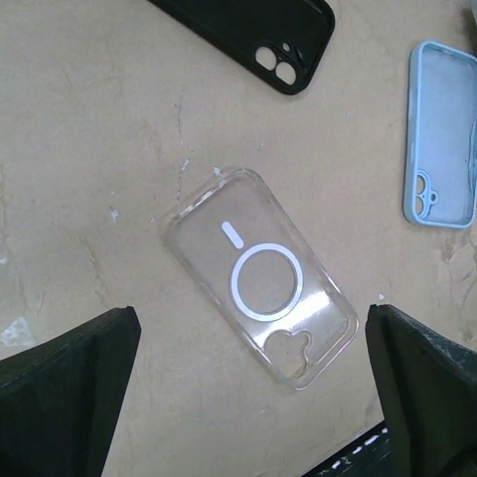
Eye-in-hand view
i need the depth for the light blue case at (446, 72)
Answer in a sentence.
I'd estimate 36.6 cm.
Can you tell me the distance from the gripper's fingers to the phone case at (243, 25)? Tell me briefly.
Close to 22.0 cm.
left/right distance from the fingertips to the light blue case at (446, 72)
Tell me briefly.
Estimate: 15.5 cm right.
